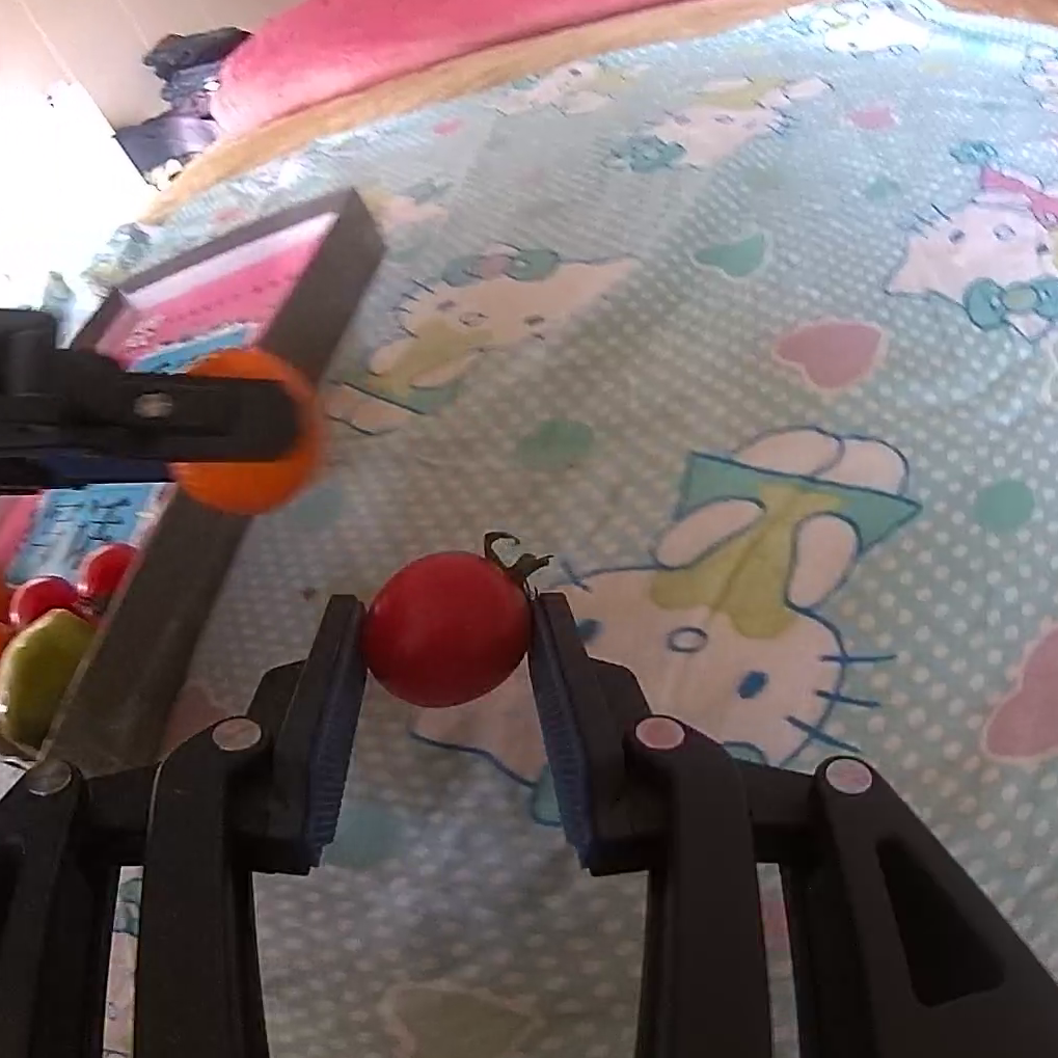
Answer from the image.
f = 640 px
Which is closer to where the photo was taken from, the blue Hello Kitty quilt at pixel (864, 343) or the red tomato at pixel (449, 628)? -> The red tomato is closer.
How much jaw opening does the red tomato at pixel (449, 628) require? -> Close to 2.8 centimetres.
Based on this photo, what's the distance between the red tomato at pixel (449, 628) and the blue Hello Kitty quilt at pixel (864, 343)? -> 14.9 centimetres
